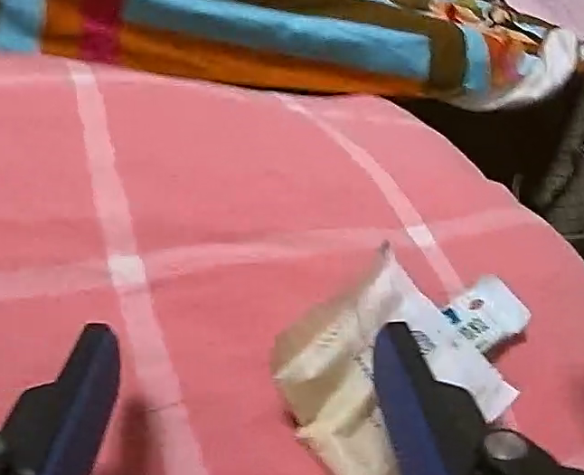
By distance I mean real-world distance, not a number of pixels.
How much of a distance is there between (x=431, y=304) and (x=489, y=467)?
0.322 feet

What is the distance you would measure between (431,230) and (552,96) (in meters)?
0.739

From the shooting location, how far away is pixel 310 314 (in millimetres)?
141

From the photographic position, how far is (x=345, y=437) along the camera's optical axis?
0.128m

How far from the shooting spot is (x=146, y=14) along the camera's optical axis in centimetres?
50.6

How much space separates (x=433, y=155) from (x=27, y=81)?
0.605ft

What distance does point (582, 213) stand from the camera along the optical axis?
86.0 centimetres

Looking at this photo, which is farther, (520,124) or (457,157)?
(520,124)

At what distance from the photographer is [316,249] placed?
0.597 ft

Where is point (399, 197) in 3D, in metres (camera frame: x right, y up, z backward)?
(0.042, 0.015, -0.214)

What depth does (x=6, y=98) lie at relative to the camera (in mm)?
185

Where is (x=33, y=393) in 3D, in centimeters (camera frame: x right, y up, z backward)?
(-4.5, -2.8, -8.7)

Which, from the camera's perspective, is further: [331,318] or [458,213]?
[458,213]

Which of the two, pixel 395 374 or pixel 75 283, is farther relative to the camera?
pixel 75 283

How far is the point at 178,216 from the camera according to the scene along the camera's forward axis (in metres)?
0.174

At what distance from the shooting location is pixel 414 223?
206mm

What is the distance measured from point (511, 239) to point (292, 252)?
10.0cm

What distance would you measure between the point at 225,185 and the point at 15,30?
1.256 ft

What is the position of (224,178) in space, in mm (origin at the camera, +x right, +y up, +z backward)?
(-23, 21, -193)

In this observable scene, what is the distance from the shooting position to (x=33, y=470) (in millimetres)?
69

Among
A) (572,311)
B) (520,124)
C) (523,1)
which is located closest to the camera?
(572,311)

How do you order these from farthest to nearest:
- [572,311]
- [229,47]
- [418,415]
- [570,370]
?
[229,47] → [572,311] → [570,370] → [418,415]

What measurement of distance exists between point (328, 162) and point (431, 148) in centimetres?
7.1
